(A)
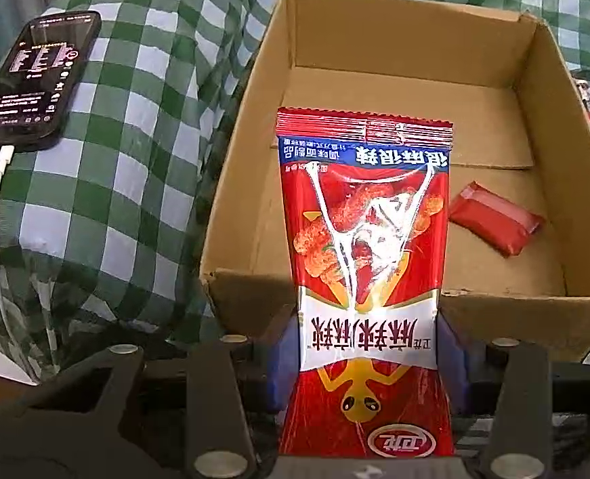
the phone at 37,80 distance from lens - 34.1cm
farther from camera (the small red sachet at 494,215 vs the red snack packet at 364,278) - the small red sachet
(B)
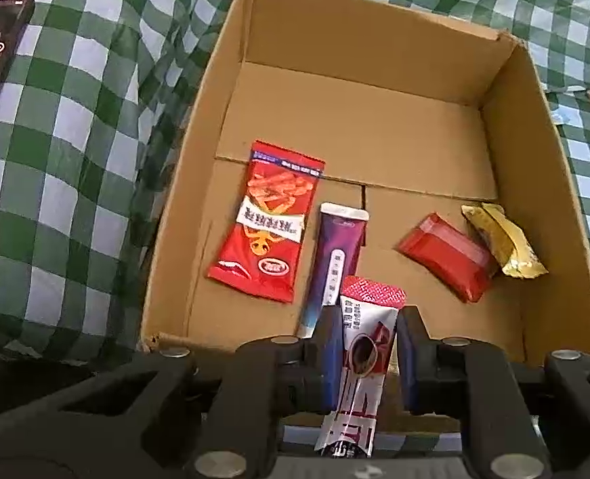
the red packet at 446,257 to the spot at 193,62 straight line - 34.1cm
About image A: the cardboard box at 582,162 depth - 35.9cm
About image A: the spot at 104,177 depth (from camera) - 33.8cm
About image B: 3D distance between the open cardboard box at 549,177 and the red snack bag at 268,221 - 22.8cm
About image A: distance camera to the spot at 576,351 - 31.7cm
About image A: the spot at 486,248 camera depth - 40.8cm
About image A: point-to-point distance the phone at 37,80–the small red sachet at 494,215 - 39.5cm
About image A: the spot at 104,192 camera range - 33.5cm
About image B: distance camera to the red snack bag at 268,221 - 39.6cm
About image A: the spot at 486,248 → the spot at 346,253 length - 29.9cm
